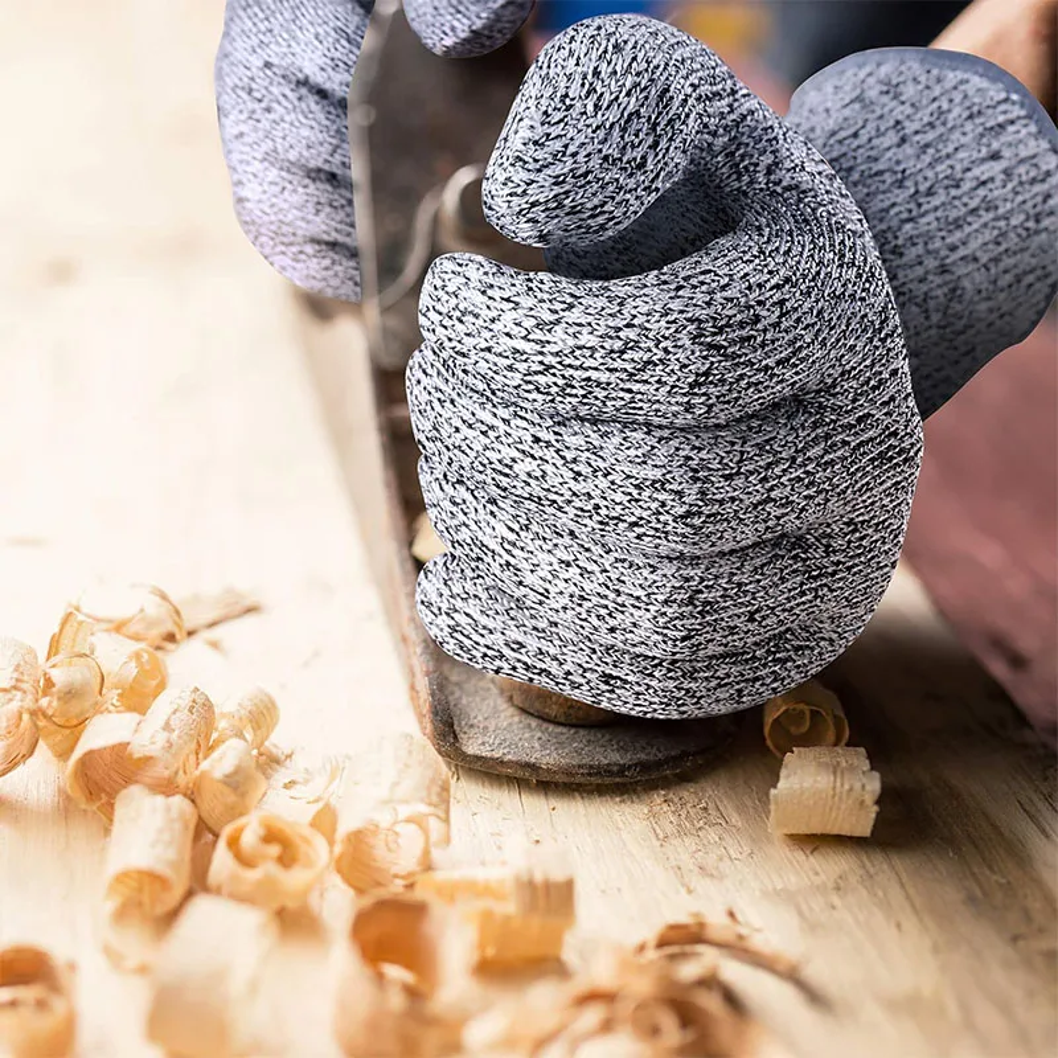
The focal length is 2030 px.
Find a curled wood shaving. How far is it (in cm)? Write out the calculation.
Position in the image: (144, 870)
Edge pixels: (124, 968), (160, 794)
Span in pixels = √((160 - 124)² + (968 - 794)²) = 178 px
True span ≈ 3.3 cm
Depth = focal length · true span / span in pixels = 2030 · 3.3 / 178 = 37.6 cm
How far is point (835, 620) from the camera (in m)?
0.401
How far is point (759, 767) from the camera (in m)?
0.425
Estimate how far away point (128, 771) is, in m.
0.403
